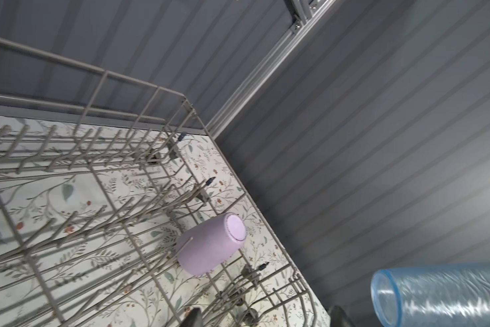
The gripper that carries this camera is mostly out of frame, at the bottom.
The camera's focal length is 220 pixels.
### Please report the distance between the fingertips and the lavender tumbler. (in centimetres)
The lavender tumbler is 25.8 centimeters away.

